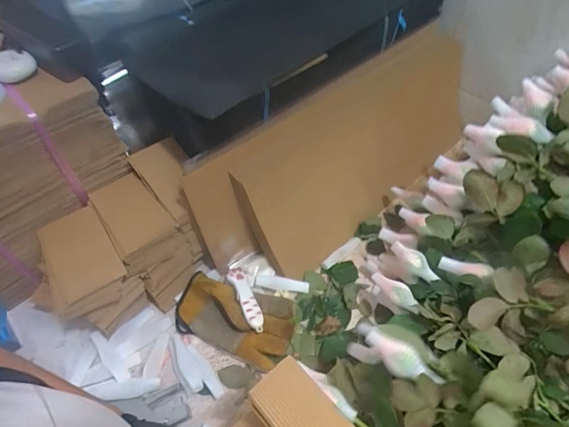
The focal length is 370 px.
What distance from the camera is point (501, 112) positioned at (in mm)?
565

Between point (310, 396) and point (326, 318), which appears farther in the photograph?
point (326, 318)

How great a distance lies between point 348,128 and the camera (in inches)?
24.22

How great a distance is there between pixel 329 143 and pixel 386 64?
227 millimetres

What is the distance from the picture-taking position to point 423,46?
75.6cm

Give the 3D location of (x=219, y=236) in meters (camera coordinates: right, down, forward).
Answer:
(-0.118, 0.041, 0.673)

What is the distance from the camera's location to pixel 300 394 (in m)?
0.357

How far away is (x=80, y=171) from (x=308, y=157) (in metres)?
0.354

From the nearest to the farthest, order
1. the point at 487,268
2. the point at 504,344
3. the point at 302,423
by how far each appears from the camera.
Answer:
the point at 302,423, the point at 504,344, the point at 487,268

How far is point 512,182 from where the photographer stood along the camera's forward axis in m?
0.501

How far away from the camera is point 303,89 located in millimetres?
644

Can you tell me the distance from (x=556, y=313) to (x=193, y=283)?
1.661 feet

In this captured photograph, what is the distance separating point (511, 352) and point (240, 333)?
1.213ft

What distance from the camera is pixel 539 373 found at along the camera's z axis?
0.456 metres

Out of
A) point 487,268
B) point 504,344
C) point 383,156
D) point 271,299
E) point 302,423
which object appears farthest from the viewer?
point 383,156

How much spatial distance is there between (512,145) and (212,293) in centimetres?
48.5

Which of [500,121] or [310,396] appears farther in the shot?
[500,121]

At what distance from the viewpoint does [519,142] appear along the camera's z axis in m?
0.480

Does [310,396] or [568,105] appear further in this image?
[568,105]

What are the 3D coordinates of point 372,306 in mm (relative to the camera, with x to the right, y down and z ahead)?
(146, 155, 621)

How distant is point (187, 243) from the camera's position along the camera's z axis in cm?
60.7

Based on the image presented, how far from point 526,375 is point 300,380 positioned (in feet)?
0.957

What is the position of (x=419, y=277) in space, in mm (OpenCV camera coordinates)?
(201, 96, 557)
